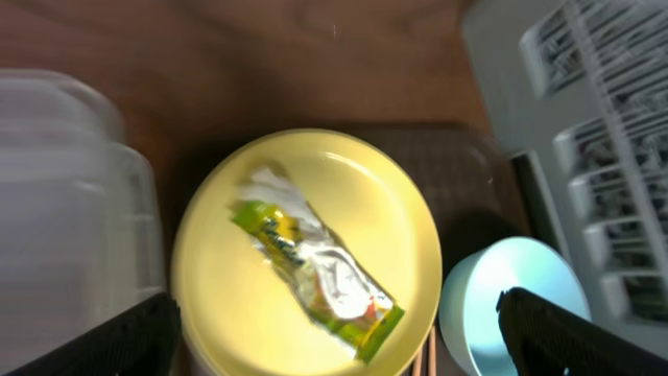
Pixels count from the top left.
distance camera to the plate @ [252, 334]: 21.7 cm
the wrapper real width: 4.1 cm
the wrapper @ [347, 304] to the plate @ [252, 334] straight line: 6.4 cm
